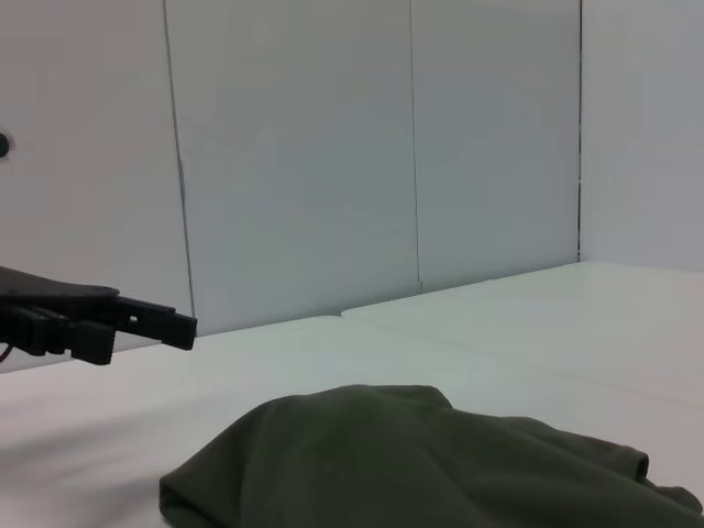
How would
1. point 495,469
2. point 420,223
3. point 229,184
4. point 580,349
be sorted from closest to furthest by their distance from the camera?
point 495,469
point 580,349
point 229,184
point 420,223

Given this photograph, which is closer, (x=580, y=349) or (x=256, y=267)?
(x=580, y=349)

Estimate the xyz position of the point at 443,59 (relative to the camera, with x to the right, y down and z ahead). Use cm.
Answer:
(13.7, -32.8, 106.6)

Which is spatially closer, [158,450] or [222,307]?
[158,450]

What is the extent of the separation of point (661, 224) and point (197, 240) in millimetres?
776

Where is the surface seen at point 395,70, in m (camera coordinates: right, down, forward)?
(0.057, -0.297, 1.016)

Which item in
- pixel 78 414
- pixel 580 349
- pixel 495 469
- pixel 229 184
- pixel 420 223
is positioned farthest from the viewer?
pixel 420 223

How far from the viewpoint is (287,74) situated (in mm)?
913

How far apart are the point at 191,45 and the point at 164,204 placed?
0.655 ft

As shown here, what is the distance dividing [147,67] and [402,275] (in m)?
0.48

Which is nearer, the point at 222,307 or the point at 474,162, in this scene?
the point at 222,307

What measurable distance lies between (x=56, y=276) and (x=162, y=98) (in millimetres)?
246

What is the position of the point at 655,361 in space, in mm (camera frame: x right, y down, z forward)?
(288, 92, 651)

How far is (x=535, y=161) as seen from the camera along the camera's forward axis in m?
1.20

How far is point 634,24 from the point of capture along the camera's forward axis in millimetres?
1129

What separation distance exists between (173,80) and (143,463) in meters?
0.51

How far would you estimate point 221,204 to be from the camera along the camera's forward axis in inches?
34.49

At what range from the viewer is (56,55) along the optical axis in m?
0.75

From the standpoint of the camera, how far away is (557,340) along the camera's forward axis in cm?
75.0

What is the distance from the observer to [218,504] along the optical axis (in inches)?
14.88

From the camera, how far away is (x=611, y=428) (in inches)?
19.50

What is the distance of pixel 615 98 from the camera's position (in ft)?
3.87

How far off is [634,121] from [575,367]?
66.8cm
